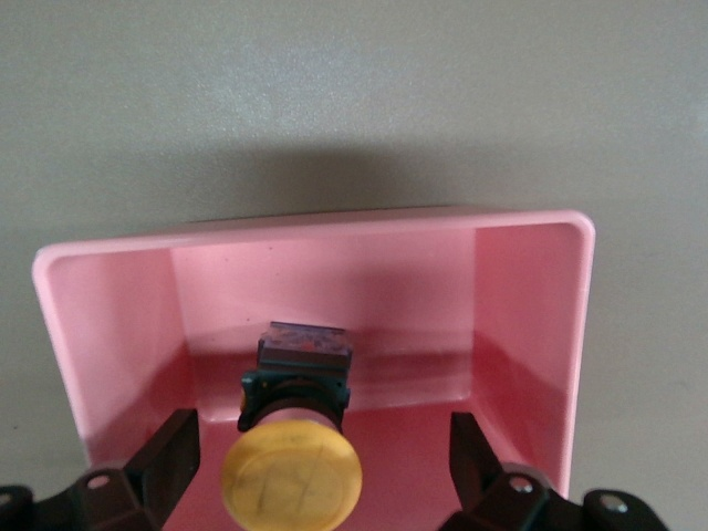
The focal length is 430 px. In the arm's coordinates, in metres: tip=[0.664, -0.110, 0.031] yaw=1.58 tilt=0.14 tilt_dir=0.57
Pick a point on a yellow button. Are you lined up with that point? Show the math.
Yellow button: pixel (291, 472)
Spot straight below the gripper: (328, 423)
Offset right in the picture ≈ -0.010 m
Offset up in the picture ≈ 0.017 m (as if seen from straight overhead; perspective puts the point's pixel below the landing spot)
Picture right, in the arm's axes = (cos(yaw), sin(yaw)) = (cos(1.58), sin(1.58)) = (-0.009, 1.000)
Picture up, in the arm's axes = (-sin(yaw), cos(yaw)) = (-1.000, -0.009)
Move = offset right × picture right + offset up × picture up = -0.010 × (-0.009, 1.000) + 0.017 × (-1.000, -0.009) = (-0.017, -0.010) m
New position = tip + move = (0.664, -0.110) + (-0.017, -0.010) = (0.647, -0.120) m
Length of the move = √((-0.017)² + (-0.010)²) = 0.01972 m
Lined up (within 0.02 m)? 0.01972 < 0.02, so yes
